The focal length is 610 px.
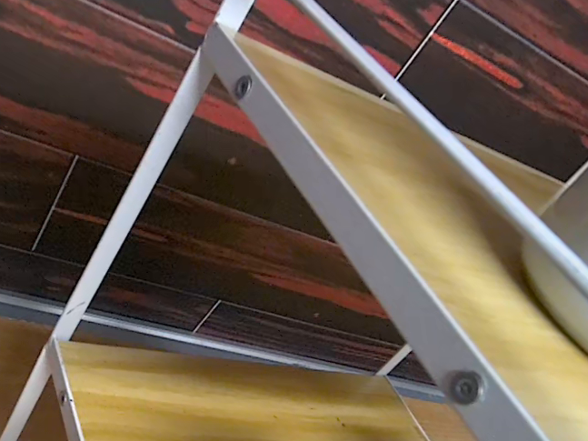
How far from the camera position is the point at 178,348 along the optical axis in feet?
2.182

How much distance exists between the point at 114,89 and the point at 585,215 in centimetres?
34.9

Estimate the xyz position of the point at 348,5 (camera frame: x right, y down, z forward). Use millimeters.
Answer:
(30, -141, 514)

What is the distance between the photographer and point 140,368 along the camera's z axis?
0.343 meters

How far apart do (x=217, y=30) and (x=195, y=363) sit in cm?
19.6

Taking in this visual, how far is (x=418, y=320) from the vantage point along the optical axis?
0.571ft

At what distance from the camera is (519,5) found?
580 millimetres

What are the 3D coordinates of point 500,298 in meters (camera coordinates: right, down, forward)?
(0.055, 0.023, 0.199)

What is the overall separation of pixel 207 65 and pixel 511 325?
0.495ft

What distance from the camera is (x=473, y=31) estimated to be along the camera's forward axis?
0.579 metres

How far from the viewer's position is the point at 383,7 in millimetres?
529

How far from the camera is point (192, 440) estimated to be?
1.062ft

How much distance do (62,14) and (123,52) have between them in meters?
0.052

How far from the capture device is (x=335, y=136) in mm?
232

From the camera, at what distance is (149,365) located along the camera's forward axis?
0.351 meters

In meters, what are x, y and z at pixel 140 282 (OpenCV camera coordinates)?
(-0.152, 0.057, 0.601)

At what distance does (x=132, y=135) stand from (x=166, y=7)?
0.095 meters

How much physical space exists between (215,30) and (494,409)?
174mm
